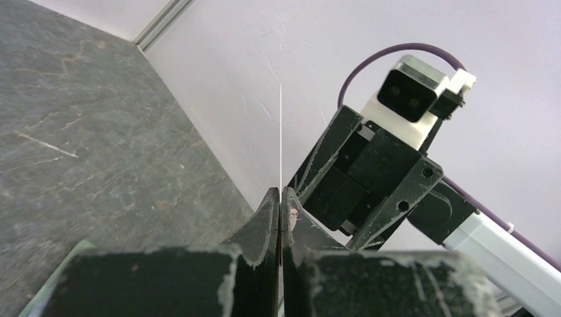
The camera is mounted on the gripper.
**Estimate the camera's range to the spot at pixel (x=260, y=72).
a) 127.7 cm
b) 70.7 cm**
b) 70.7 cm

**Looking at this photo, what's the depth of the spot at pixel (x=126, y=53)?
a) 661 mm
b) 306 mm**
a) 661 mm

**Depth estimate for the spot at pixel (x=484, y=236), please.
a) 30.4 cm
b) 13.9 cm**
a) 30.4 cm

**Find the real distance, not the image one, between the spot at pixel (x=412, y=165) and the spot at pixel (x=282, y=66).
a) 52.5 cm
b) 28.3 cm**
a) 52.5 cm

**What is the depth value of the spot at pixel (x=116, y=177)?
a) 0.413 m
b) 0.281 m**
a) 0.413 m

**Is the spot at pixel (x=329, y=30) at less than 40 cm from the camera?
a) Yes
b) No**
b) No

